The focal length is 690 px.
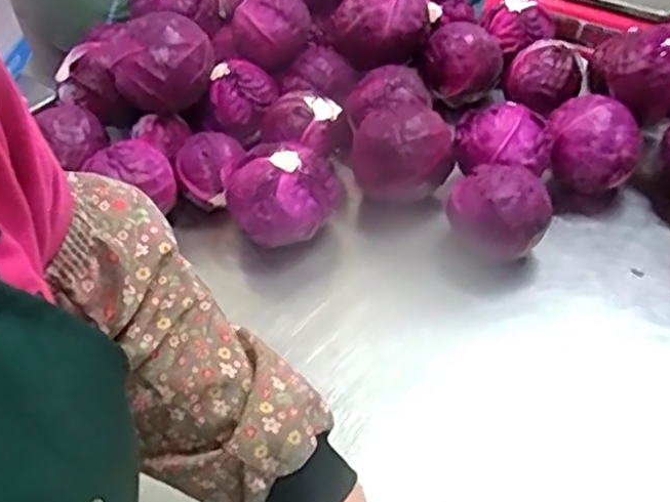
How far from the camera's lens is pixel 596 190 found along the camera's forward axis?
2.898ft

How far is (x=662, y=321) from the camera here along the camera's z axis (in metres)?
0.765

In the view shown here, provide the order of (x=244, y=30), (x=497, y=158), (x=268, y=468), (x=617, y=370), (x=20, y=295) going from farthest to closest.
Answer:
(x=244, y=30) > (x=497, y=158) > (x=617, y=370) > (x=268, y=468) > (x=20, y=295)

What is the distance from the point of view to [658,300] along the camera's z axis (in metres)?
0.784

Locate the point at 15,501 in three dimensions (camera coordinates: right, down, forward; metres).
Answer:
(-0.105, 0.083, 0.224)

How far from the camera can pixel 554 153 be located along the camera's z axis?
2.862ft

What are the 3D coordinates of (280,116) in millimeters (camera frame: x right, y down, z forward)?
(-73, -181, 918)

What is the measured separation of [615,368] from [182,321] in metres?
0.488

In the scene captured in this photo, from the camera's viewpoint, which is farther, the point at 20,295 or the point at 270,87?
the point at 270,87

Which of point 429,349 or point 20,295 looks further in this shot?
point 429,349

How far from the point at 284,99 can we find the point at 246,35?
5.34 inches

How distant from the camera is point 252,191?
31.76 inches

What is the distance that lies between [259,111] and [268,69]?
68 mm

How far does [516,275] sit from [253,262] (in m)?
0.322

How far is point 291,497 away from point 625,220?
60.5 cm

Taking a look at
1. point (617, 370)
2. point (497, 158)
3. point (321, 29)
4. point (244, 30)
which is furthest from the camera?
point (321, 29)

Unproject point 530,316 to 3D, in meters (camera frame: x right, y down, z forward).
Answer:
(0.216, 0.072, 0.784)

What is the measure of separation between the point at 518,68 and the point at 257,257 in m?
0.483

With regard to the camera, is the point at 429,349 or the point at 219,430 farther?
the point at 429,349

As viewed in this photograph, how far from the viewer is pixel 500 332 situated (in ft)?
2.524

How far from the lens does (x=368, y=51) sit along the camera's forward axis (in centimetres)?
110.8

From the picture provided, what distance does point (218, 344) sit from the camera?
1.468 ft

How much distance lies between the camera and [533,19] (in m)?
1.086
